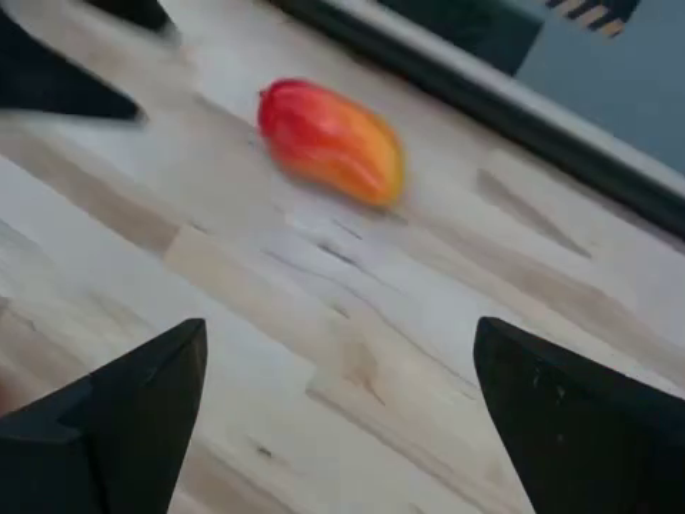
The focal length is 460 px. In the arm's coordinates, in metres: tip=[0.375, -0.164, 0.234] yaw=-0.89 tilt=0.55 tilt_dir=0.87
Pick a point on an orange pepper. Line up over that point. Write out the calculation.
Orange pepper: pixel (333, 143)
Going straight down, the gripper lands at: (349, 342)
Error right in the image ≈ -0.009 m
Error up in the image ≈ 0.137 m
Image right, in the arm's axes = (cos(yaw), sin(yaw)) = (cos(-0.89), sin(-0.89)) = (0.629, -0.777)
Image up, in the arm's axes = (-sin(yaw), cos(yaw)) = (0.777, 0.629)
Move = error right × image right + error up × image up = -0.009 × (0.629, -0.777) + 0.137 × (0.777, 0.629) = (0.101, 0.093) m
Target = tip + move = (0.375, -0.164) + (0.101, 0.093) = (0.476, -0.071) m
Length of the move = √(0.101² + 0.093²) = 0.137 m
Lined up already (within 0.02 m)? 0.137 ≥ 0.02, so no
